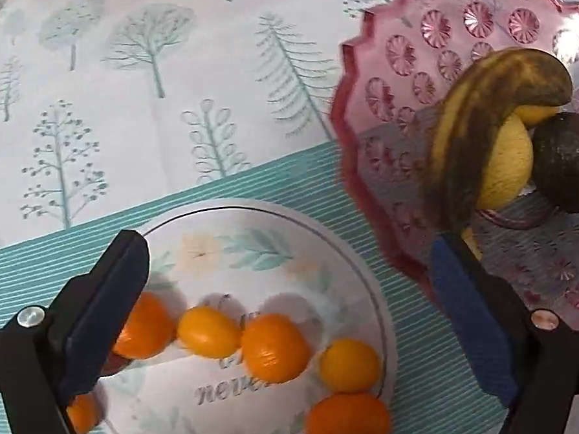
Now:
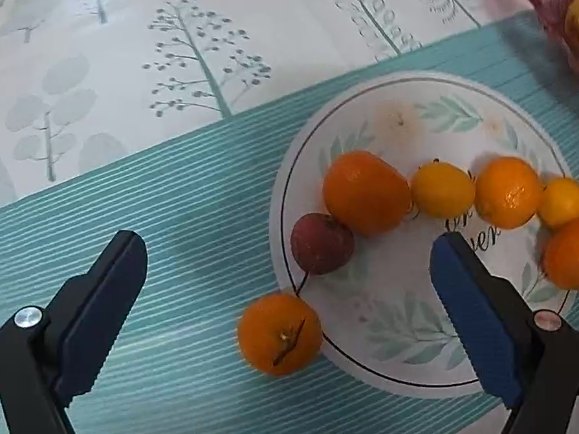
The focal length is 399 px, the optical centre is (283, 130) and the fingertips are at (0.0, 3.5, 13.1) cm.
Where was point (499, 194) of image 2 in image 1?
[249, 354]
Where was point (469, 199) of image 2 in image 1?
[232, 346]
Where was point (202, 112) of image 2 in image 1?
[52, 221]
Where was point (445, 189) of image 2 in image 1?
[206, 334]
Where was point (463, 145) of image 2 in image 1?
[260, 284]
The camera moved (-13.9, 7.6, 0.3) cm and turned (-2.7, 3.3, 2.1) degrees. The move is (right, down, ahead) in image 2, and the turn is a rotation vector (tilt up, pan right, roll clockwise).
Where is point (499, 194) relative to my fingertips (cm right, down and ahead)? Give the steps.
Same point in image 1: (249, 354)
Lens distortion: too large to triangulate
Estimated depth ≈ 18.7 cm
Right of the camera ≈ 11.4 cm
Down from the camera ≈ 3.4 cm
Offset = (right, down, depth) − fingertips = (11.4, 3.4, 18.7) − (0.0, 3.5, 13.1) = (11.4, -0.1, 5.6) cm
Would closing now pinch that exact spot? no
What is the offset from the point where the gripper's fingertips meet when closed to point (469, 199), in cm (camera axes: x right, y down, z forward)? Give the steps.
Same point in image 1: (232, 346)
Lens distortion: too large to triangulate
Estimated depth ≈ 19.7 cm
Right of the camera ≈ 10.1 cm
Down from the camera ≈ 3.8 cm
Offset = (right, down, depth) − fingertips = (10.1, 3.8, 19.7) − (0.0, 3.5, 13.1) = (10.1, 0.3, 6.6) cm
Would closing now pinch that exact spot? no
